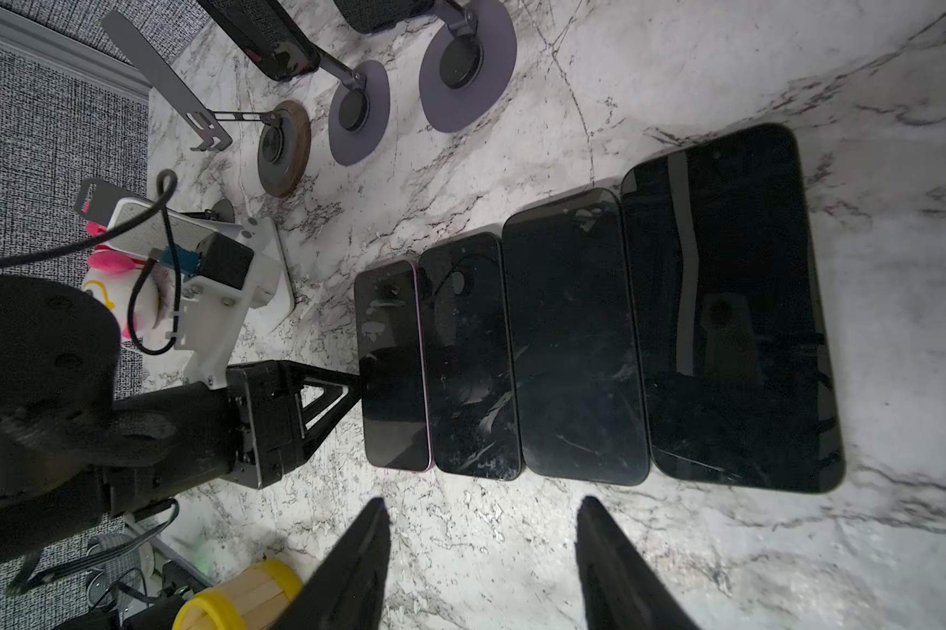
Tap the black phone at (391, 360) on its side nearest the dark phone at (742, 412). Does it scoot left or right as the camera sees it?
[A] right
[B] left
B
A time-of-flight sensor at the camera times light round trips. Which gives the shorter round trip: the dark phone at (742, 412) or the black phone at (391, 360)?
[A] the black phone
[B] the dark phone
B
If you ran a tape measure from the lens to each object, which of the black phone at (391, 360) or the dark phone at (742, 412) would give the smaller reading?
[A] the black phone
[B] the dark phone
B
